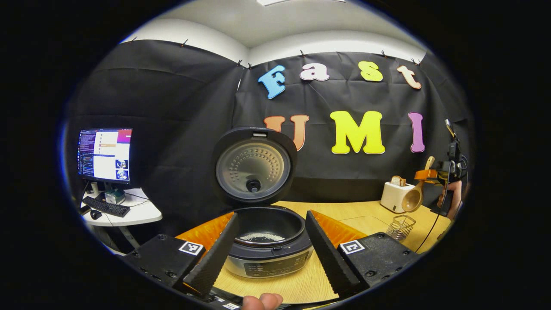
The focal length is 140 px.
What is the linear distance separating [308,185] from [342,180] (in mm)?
196

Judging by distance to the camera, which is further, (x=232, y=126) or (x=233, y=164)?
(x=232, y=126)

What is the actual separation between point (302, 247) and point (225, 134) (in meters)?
0.27

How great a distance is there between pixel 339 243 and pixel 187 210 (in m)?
0.98

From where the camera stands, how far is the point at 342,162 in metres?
0.69

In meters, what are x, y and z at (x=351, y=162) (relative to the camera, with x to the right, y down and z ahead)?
(0.430, 0.039, 0.670)

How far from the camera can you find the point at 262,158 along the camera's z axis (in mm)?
321

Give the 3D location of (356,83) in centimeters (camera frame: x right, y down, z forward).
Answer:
(51.2, -51.6, 62.5)

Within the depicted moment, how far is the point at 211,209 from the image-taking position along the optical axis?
2.779 ft

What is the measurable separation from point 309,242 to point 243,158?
242 millimetres

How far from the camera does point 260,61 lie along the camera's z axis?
100.8 cm

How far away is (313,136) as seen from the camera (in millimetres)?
771

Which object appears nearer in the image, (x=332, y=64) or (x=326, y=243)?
(x=326, y=243)

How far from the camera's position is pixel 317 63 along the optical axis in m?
0.74

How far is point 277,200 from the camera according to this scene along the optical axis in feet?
1.26

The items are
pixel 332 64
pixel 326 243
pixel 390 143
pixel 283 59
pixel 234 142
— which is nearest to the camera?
pixel 326 243

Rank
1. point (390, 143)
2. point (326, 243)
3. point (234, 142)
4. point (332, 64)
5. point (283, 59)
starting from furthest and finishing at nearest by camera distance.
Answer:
point (283, 59) → point (332, 64) → point (390, 143) → point (234, 142) → point (326, 243)

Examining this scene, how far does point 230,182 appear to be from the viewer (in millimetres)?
320

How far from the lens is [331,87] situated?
0.70 metres

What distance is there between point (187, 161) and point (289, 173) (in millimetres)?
723

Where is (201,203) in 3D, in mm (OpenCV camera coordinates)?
(-504, 376, 804)

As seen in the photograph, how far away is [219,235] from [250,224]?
0.29m

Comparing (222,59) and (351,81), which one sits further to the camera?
(222,59)
